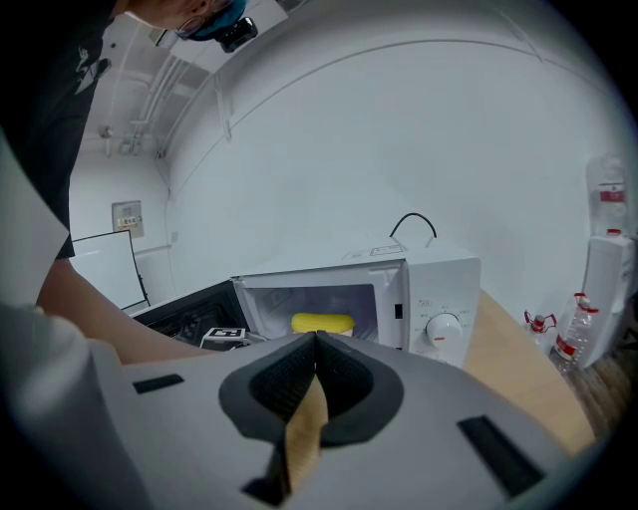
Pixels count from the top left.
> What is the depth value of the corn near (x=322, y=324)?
Approximately 30.2 cm.
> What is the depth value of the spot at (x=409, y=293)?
Approximately 14.1 cm.
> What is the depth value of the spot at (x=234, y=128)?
Approximately 85.3 cm.
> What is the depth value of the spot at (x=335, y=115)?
Approximately 59.3 cm.
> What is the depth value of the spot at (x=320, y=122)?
Approximately 62.8 cm.
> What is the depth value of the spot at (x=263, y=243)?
Approximately 91.3 cm.
